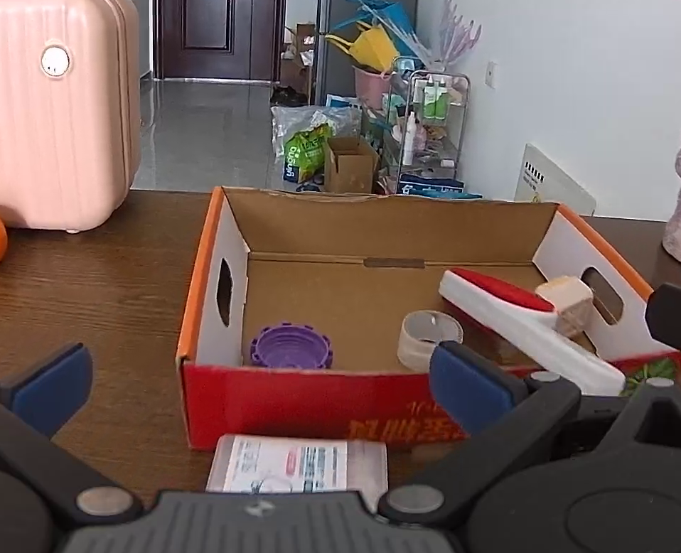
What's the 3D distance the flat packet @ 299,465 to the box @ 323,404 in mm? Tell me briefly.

It comes to 39 mm.

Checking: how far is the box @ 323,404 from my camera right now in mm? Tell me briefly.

I'd estimate 268 mm.

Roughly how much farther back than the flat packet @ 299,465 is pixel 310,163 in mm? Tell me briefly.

I'd say 2278 mm.

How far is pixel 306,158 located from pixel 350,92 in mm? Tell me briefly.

Just about 619 mm.

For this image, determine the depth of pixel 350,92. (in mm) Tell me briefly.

Pixel 350,92 sits about 2851 mm away.

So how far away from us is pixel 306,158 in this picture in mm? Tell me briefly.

Approximately 2505 mm.

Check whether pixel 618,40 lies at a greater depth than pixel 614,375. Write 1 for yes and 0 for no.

1

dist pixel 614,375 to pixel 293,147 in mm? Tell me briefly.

Around 2391 mm.

